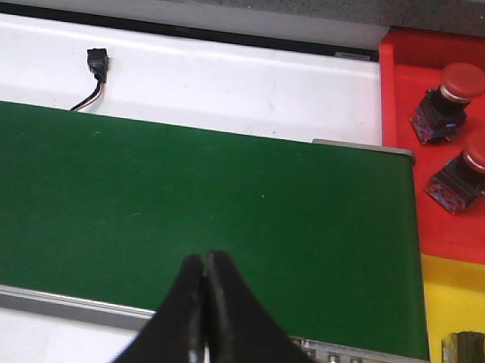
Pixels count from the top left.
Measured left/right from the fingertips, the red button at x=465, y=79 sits 0.209 m to the right.
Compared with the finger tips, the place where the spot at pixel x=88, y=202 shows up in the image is higher.
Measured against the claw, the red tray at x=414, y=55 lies right.
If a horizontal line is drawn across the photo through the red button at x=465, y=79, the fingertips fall below it.
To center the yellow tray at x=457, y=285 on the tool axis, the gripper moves 0.193 m to the right and 0.134 m down.
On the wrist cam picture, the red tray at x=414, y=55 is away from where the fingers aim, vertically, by 0.021 m up.
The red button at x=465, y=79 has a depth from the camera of 0.360 m.
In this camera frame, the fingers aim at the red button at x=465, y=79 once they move up.
